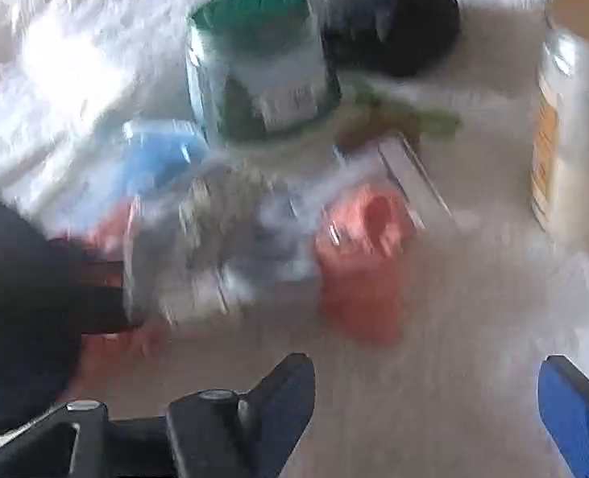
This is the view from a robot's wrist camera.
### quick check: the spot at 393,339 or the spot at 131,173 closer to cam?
The spot at 393,339

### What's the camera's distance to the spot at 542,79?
0.215 meters

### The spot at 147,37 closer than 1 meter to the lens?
Yes

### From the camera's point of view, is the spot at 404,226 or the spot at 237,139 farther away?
The spot at 237,139

